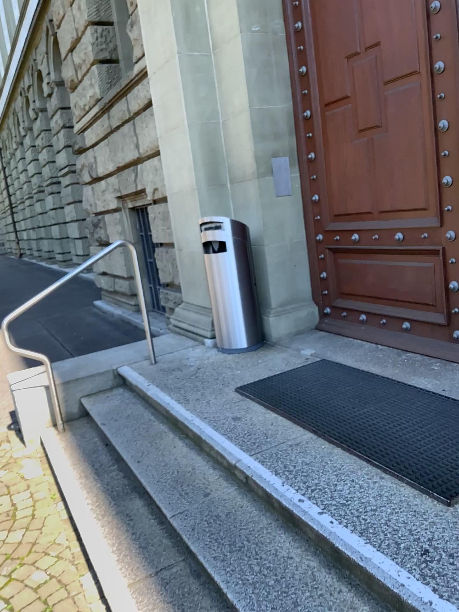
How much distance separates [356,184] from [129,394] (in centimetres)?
222

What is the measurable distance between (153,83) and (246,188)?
4.33 ft

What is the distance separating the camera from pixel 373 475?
2.01m

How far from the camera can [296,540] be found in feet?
6.29

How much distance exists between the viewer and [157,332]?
4762mm

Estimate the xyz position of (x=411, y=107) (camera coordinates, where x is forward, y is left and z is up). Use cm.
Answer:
(299, -107, 112)

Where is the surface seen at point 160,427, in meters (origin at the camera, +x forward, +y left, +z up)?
(3.09, 0.41, -0.77)

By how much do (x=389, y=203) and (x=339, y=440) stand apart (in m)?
1.70

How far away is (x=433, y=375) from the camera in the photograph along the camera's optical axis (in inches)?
115

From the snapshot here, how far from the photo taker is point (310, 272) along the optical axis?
13.5ft

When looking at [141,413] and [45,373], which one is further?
[45,373]

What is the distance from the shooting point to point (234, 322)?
12.7 feet

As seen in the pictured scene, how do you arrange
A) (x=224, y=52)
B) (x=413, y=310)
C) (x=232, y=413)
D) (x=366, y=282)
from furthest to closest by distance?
(x=224, y=52) → (x=366, y=282) → (x=413, y=310) → (x=232, y=413)

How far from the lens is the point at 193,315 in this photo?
178 inches

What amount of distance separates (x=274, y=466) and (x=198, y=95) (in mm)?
2999

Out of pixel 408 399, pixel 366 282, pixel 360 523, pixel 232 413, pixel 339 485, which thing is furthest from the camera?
pixel 366 282

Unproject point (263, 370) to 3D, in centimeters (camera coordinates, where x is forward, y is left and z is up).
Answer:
(345, -23, -48)

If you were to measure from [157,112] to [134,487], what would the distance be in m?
3.15

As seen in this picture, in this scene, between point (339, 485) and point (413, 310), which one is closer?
point (339, 485)

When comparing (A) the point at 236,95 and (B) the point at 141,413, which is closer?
(B) the point at 141,413

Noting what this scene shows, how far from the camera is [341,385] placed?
2.94 m

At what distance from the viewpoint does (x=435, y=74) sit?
112 inches

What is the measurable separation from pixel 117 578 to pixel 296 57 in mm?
3516
